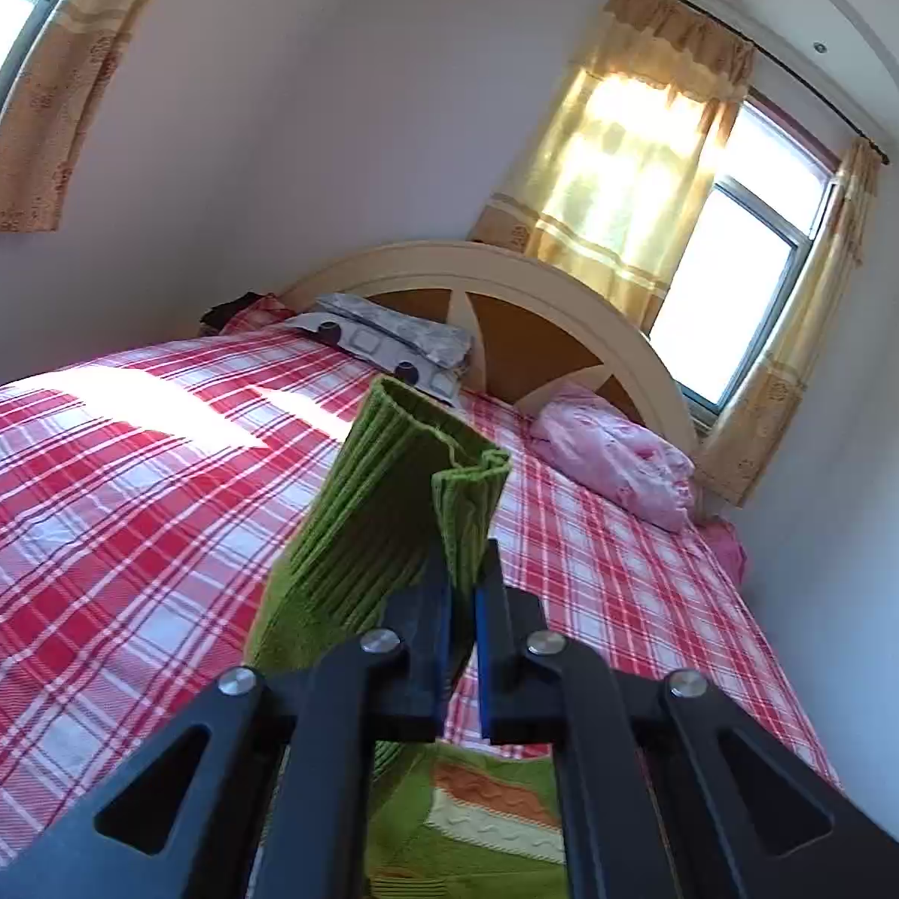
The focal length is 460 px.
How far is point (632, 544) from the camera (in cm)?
104.9
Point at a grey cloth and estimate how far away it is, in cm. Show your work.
Position in the image: (446, 346)
Endpoints: (315, 303), (467, 354)
Span in the image = √((467 − 315)² + (354 − 303)²) = 160 px
Physical span ≈ 52.2 cm
Distance = focal length × physical span ÷ span in the image = 460 × 52.2 ÷ 160 = 150.1 cm
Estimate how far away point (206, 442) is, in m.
0.601
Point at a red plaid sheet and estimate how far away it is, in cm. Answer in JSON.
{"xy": [82, 533], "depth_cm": 33.7}
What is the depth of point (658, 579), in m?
0.924
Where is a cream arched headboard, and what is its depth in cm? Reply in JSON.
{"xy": [542, 329], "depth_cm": 163.9}
